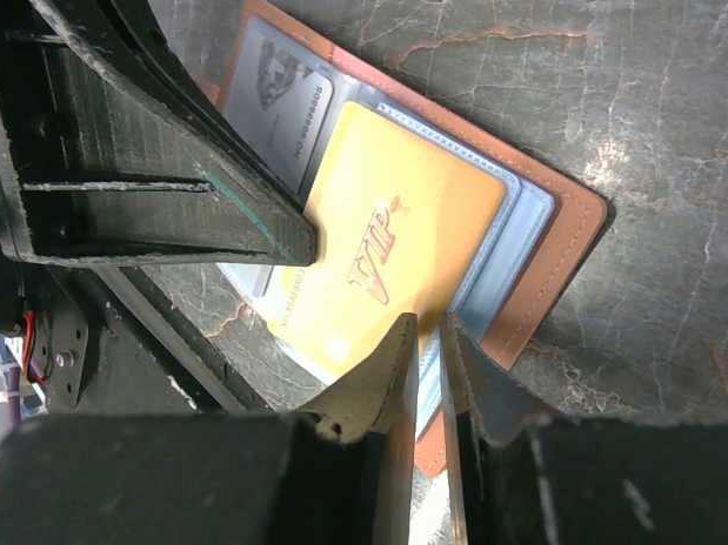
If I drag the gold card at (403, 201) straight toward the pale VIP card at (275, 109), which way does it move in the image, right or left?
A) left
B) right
A)
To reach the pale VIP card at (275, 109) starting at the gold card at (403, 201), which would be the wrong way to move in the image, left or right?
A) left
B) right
B)
